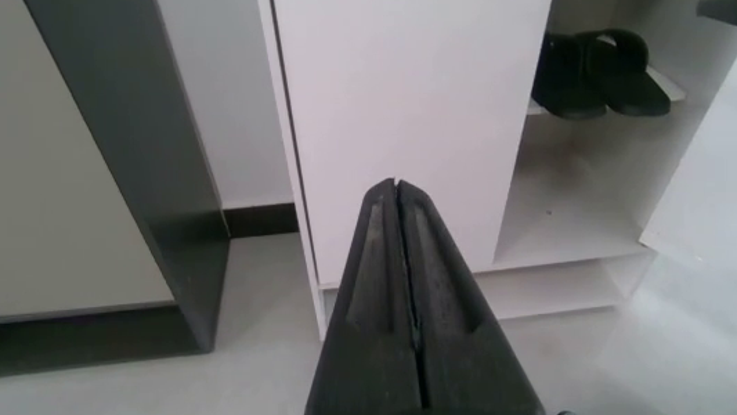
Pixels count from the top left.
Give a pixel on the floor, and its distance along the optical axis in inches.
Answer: 195,361, 27.2 inches
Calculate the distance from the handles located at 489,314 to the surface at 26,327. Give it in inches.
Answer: I can't see the handles here.
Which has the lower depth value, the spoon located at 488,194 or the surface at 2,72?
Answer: This image doesn't seem to have a spoon in it.
